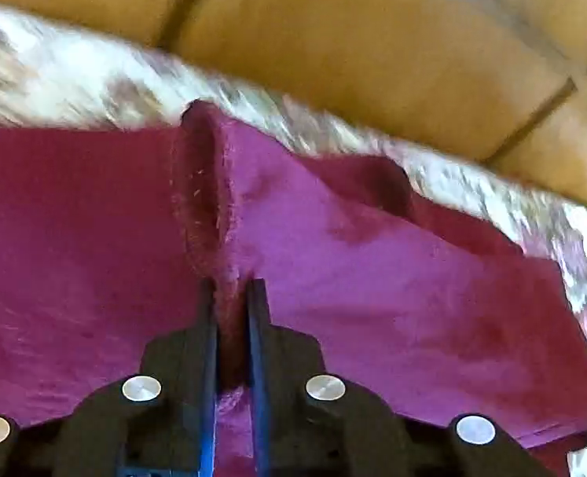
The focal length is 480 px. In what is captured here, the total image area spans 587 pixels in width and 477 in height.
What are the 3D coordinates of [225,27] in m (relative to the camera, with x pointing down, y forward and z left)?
(-0.161, 0.343, 0.050)

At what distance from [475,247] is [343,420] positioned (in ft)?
0.842

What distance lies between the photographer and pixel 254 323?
0.347 feet

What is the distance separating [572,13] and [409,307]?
0.349 m

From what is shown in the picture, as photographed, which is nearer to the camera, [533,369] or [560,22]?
[533,369]

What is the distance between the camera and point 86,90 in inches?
9.02

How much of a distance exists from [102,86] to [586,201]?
0.710 meters

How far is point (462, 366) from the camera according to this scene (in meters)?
0.216

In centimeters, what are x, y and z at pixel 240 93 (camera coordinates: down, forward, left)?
(-9.3, 30.0, 3.3)

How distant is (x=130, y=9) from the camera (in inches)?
12.35

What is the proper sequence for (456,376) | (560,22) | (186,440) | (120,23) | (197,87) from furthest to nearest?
(560,22), (120,23), (197,87), (456,376), (186,440)

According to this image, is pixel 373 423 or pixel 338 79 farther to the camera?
pixel 338 79

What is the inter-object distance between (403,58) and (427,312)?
0.257 m

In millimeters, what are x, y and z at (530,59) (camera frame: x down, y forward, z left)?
(-164, 409, -236)

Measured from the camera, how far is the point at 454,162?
408 millimetres

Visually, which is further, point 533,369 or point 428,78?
point 428,78

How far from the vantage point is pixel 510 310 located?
0.824 feet

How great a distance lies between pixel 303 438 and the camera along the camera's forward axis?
7.5 centimetres

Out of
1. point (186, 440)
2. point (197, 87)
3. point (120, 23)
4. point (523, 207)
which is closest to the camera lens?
point (186, 440)

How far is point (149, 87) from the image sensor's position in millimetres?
256

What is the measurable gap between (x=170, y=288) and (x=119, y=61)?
15.5cm

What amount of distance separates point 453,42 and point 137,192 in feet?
1.049

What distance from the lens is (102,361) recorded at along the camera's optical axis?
0.151 metres
